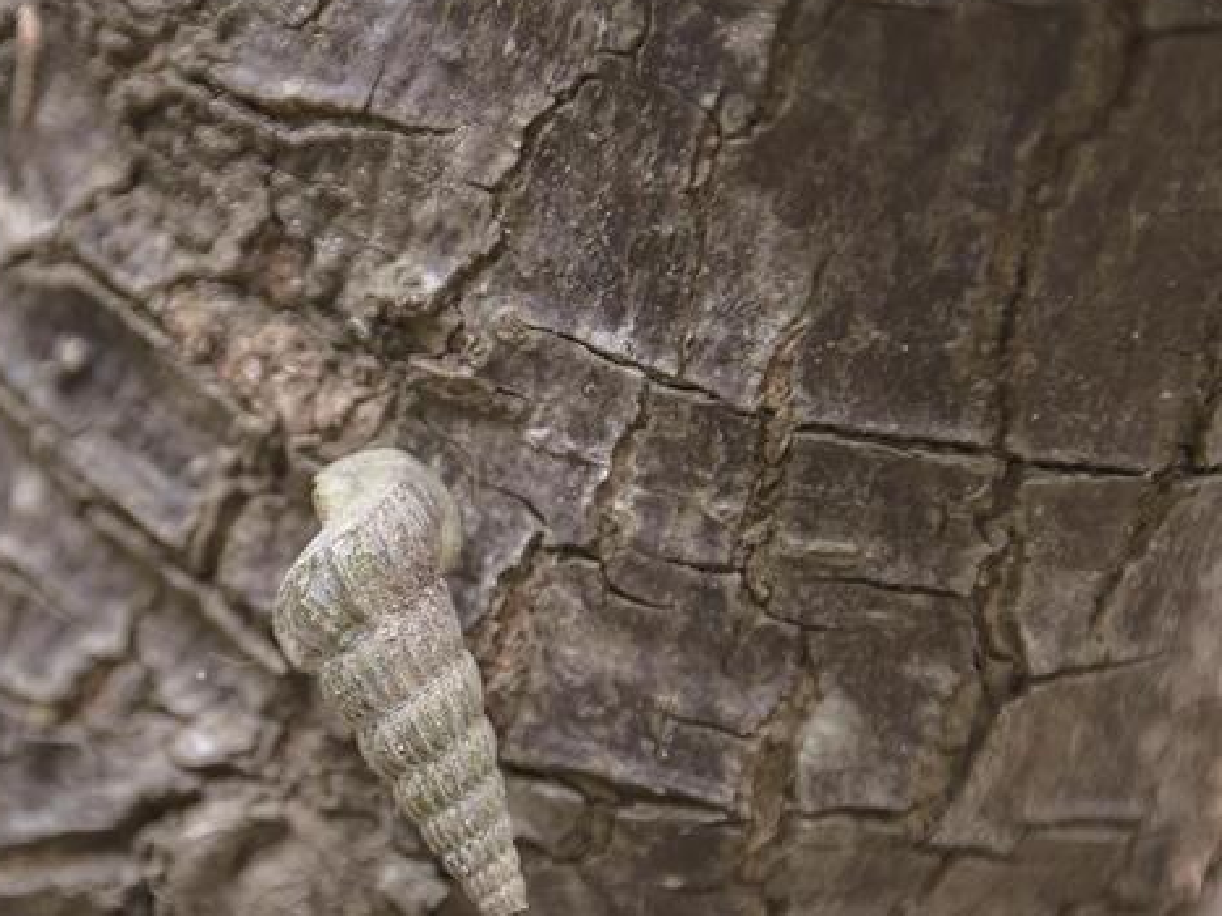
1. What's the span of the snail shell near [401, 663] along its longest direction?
2.7 cm.
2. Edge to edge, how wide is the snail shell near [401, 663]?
0.8 cm.
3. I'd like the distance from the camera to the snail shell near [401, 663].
18.9 cm.
